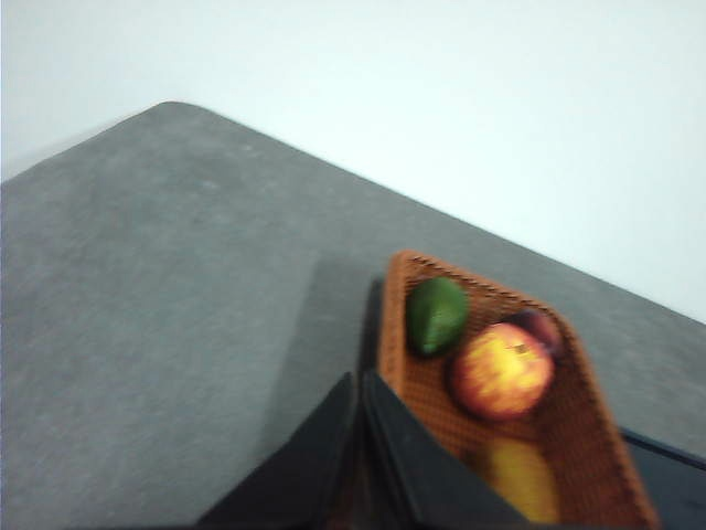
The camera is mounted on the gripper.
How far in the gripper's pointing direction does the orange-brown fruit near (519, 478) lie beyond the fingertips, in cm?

Close to 13.9 cm.

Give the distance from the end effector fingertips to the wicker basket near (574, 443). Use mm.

333 mm, roughly.

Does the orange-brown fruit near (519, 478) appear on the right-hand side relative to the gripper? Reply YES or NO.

YES

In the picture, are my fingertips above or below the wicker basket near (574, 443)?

The fingertips appear above the wicker basket near (574, 443) in the picture.

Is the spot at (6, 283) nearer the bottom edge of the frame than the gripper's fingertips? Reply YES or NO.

NO.

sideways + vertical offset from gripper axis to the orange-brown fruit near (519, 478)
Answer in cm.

You'd move 9.6 cm right and 15.9 cm down.

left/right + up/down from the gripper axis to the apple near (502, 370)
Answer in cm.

Move the gripper 10.3 cm right and 13.1 cm down.

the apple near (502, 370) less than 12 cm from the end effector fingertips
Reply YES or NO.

NO

